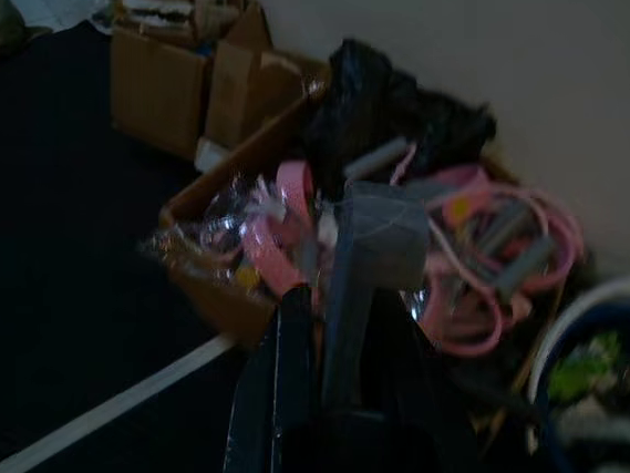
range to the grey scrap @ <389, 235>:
7.3 centimeters.
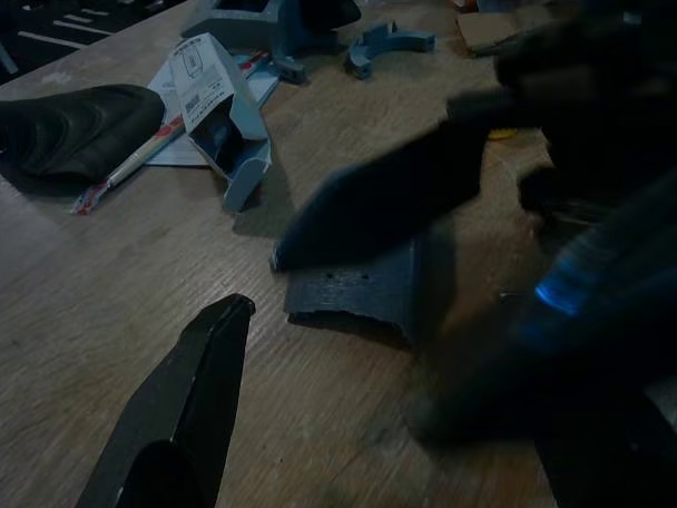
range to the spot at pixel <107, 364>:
15.8 centimeters.
